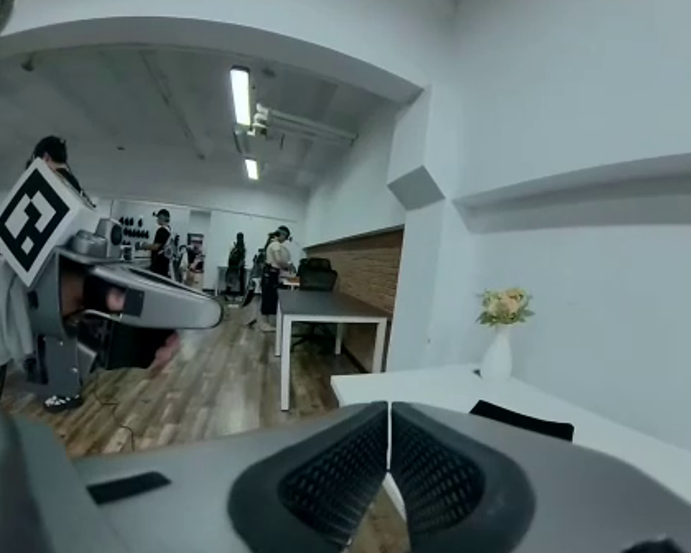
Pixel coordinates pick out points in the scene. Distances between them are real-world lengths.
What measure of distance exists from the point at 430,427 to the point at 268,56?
5.628ft

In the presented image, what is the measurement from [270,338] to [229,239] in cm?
335.2

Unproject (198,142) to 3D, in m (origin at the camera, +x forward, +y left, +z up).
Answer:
(4.885, 3.337, 2.884)

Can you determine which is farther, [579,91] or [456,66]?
[456,66]

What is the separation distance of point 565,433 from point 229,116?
5224mm

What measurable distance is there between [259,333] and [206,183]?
164.71 inches

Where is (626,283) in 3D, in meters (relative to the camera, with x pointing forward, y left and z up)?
(0.475, -0.859, -0.026)

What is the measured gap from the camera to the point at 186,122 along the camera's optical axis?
405.9cm

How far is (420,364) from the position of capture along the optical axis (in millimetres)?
1221

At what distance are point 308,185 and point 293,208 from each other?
66.7 centimetres

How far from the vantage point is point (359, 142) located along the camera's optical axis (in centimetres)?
305.2

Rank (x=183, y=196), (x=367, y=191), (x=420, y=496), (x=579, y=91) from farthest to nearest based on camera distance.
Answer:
(x=183, y=196), (x=367, y=191), (x=579, y=91), (x=420, y=496)

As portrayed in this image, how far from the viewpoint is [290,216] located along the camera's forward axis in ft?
19.685

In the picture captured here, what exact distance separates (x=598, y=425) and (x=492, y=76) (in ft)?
4.846

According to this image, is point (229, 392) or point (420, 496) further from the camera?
point (229, 392)

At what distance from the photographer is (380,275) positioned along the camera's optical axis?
7.571 ft

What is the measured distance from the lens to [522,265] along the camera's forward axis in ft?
2.895

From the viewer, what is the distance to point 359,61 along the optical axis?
107.2 cm

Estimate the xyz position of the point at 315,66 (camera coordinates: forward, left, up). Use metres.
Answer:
(1.164, 0.218, 1.164)

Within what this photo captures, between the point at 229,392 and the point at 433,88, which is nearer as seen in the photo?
the point at 433,88

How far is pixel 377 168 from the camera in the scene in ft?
7.703

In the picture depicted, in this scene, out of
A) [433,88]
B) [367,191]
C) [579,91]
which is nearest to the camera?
[579,91]

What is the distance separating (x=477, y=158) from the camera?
98.5cm
